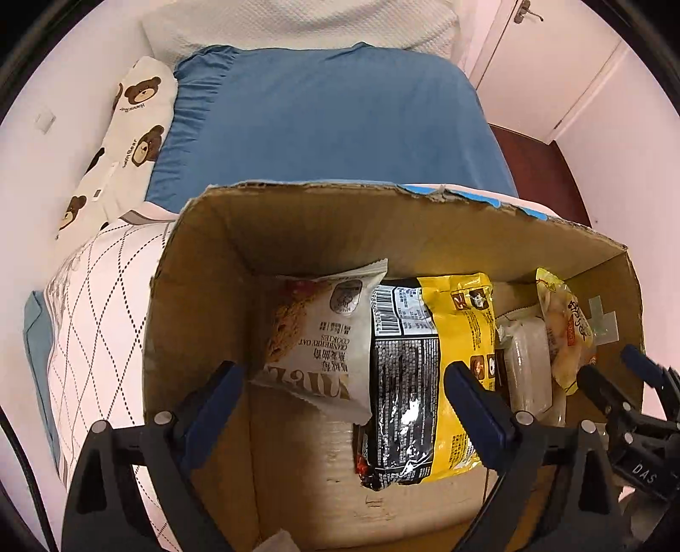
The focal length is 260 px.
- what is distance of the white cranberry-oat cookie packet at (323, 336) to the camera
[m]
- 0.130 m.
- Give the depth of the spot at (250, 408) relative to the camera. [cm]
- 15.4 cm.
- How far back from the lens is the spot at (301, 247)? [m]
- 0.134 m.
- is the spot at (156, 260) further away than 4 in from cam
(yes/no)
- Yes.
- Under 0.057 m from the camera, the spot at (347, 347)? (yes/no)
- No.
